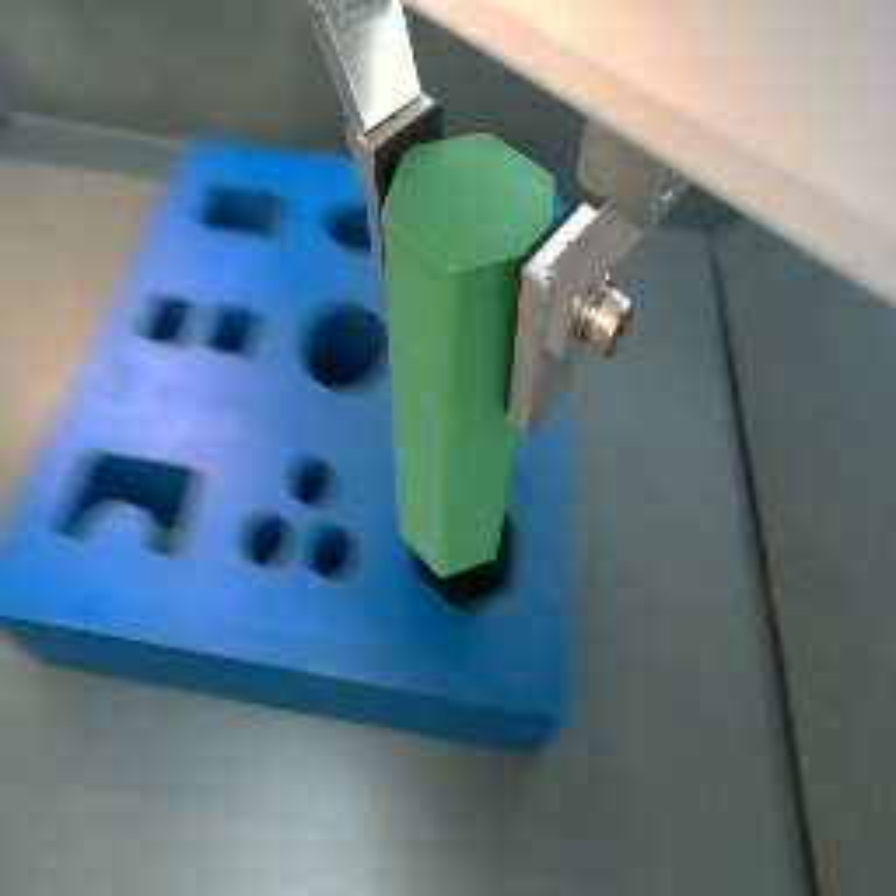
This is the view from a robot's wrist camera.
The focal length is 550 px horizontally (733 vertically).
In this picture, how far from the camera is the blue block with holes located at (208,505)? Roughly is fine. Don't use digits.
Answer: Twenty-three centimetres.
